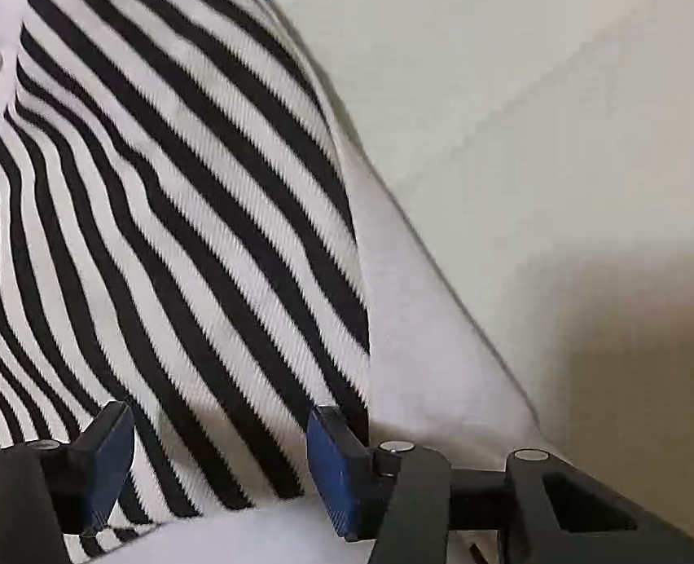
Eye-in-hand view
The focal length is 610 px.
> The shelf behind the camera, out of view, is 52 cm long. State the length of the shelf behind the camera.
52 cm
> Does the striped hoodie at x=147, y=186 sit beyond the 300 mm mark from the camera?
No
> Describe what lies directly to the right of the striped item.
A strip of plain white fabric lies next to the striped item, on its right.
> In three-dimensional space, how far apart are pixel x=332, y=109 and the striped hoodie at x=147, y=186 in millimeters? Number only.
68
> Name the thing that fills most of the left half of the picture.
Black and white striped fabric
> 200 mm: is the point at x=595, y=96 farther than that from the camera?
No
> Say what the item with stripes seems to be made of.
It seems to be made of ribbed knit fabric.
